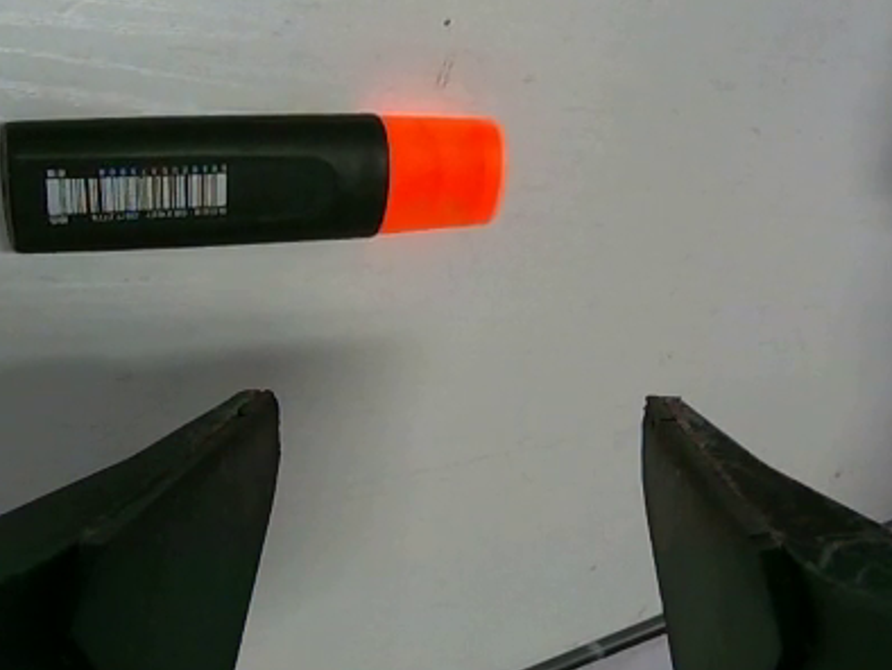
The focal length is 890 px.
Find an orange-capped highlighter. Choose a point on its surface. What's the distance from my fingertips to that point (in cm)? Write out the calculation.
Where the fingertips would meet: pixel (455, 414), depth ≈ 14.9 cm
Orange-capped highlighter: pixel (155, 182), depth ≈ 16.6 cm
Ahead = object depth - fingertip depth = 16.6 - 14.9 = 1.7 cm
Right of the fingertips ≈ -5.7 cm
Down from the fingertips ≈ -4.2 cm
Straight-line distance = √(ahead² + right² + down²) = √(1.7² + (-5.7)² + (-4.2)²) = 7.3 cm
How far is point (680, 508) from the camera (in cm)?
11.8
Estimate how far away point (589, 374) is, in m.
0.282
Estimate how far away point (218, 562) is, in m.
0.118
